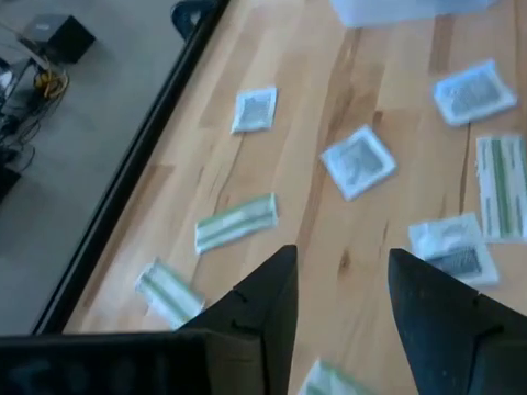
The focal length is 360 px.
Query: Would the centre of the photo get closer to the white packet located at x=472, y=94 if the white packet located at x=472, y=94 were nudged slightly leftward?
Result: Yes
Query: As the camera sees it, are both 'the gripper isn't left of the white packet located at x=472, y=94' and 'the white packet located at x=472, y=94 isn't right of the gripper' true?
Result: No
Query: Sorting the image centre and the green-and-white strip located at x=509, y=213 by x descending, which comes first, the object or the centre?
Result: The object
